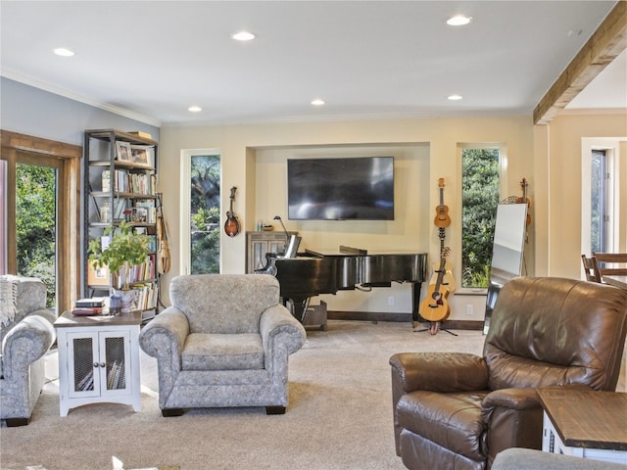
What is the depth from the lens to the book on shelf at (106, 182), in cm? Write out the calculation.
Edges: (105, 170), (105, 192)
Physical span across the view ≈ 23.9 cm
Apparent span = 192 − 170 = 22 px
Focal length ≈ 560 px
Distance = focal length × physical span ÷ apparent span = 560 × 23.9 ÷ 22 = 608.4 cm
